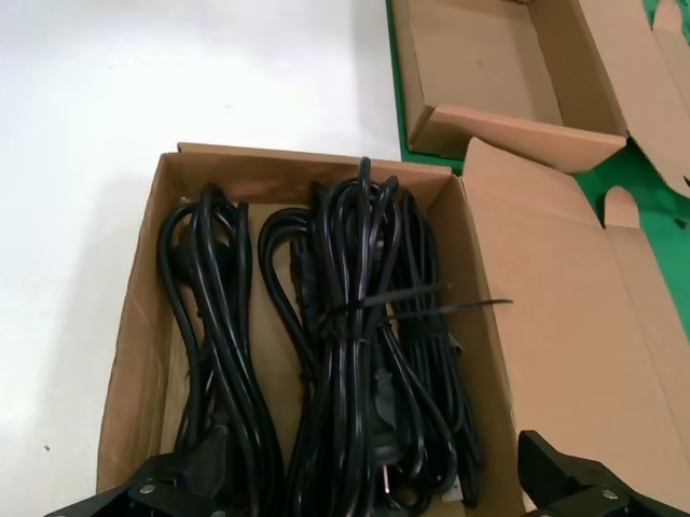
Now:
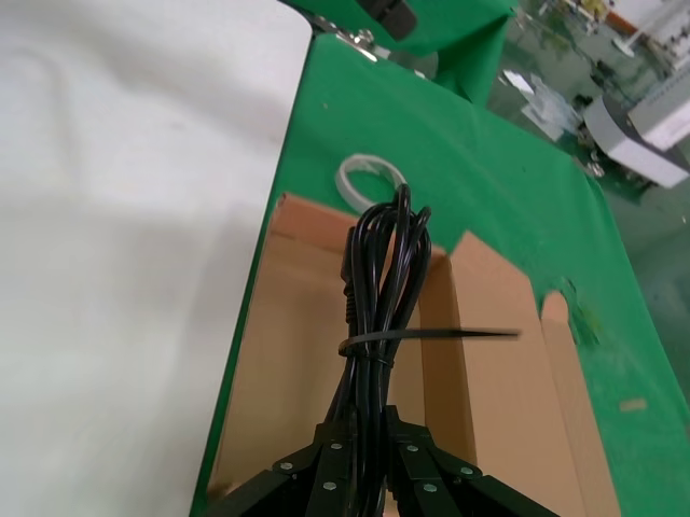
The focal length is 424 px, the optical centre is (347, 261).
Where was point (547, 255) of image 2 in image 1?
out of view
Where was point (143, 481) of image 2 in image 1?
[364, 139]
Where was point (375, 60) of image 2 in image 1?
out of view
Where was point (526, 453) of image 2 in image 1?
[656, 114]
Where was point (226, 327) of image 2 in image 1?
[384, 46]
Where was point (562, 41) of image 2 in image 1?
out of view
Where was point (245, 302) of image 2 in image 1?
[390, 28]
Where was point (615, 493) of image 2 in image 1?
out of view
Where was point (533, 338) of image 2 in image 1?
[648, 41]
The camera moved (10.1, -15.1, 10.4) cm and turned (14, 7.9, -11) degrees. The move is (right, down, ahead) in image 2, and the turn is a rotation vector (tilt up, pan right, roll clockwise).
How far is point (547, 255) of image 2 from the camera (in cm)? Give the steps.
Same point in image 1: out of view, so can't triangulate
Depth ≈ 60.3 cm
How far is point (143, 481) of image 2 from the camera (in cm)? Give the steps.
Same point in image 1: (364, 139)
Lens distortion: small
Corrected for the turn = (364, 139) rotated by (-14, -7.9, 11) degrees = (318, 245)
Disparity in y = 245 - 481 = -236 px
Pixels from centre = 245 - 261 = -16 px
Depth = (focal length * move down - pixels from centre * move ahead) / disparity = (424 * (-15.1) - (-16) * 10.4) / (-236) = (-6402.4 - (-166.4)) / (-236) = -6236 / (-236) = 26.4 cm
